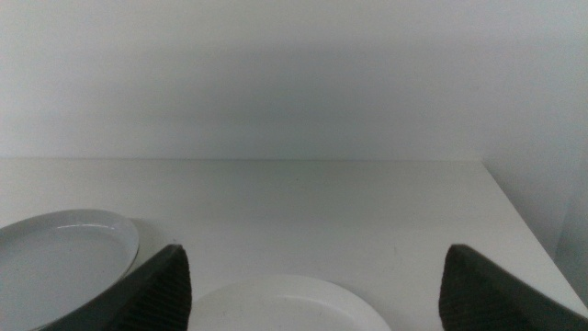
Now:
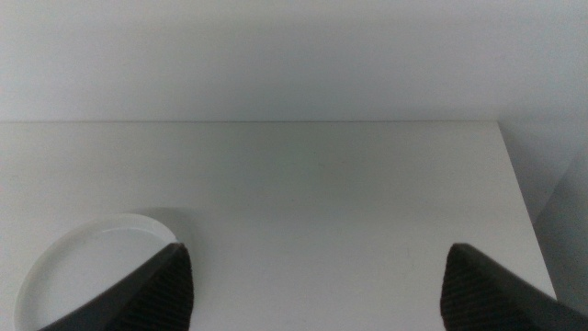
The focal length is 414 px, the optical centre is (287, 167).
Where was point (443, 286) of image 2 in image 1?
on the gripper
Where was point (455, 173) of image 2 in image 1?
[444, 195]
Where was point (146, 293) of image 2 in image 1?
on the gripper
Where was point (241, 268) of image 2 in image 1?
[206, 262]
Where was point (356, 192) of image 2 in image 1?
[340, 208]
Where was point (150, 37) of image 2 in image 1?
[148, 64]
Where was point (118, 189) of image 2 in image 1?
[86, 204]
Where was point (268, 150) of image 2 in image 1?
[251, 179]
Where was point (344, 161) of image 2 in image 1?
[328, 186]
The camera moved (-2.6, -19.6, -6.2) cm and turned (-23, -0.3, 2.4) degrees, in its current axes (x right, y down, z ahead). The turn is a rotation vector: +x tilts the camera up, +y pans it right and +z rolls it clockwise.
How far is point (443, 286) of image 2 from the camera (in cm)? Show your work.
In image 1: it moves with the camera, so can't triangulate
Depth ≈ 11.8 cm
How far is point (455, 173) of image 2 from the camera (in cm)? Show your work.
In image 1: (444, 195)
Lens distortion: small
With the camera's turn undone = (444, 195) rotated by (23, 0.3, -2.4) degrees = (453, 16)
Shift in y = 16 − 173 = -157 px
Pixels from centre = 16 − 167 = -151 px
Depth = (focal length × move down − pixels from centre × move ahead) ÷ shift = (414 × (-19.6) − (-151) × (-6.2)) ÷ (-157) = (-8114.4 − 936.2) ÷ (-157) = -9050.6 ÷ (-157) = 57.6 cm
